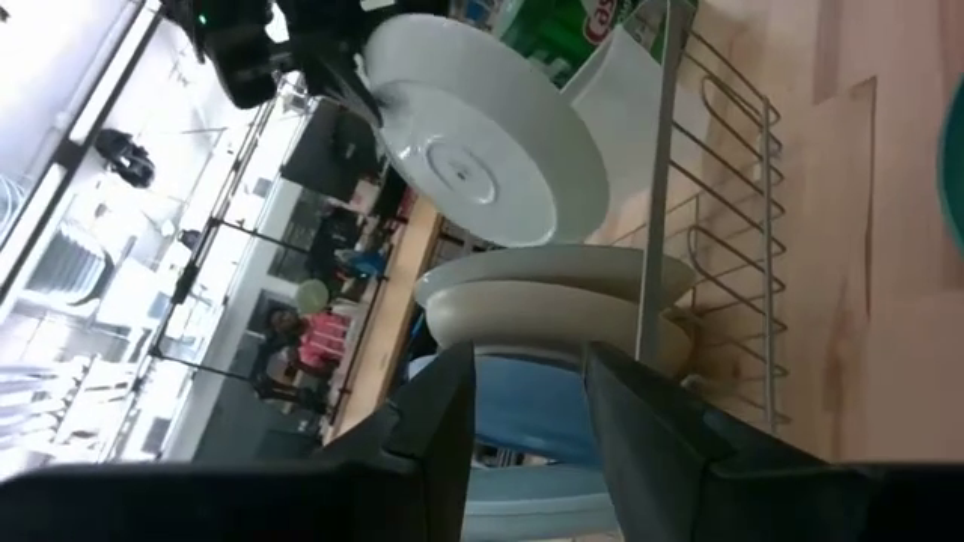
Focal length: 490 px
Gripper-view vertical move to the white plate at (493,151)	up
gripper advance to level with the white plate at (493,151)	23.2 centimetres
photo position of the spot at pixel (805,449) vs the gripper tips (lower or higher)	lower
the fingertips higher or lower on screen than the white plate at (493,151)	lower
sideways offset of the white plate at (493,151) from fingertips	left 0.7 centimetres
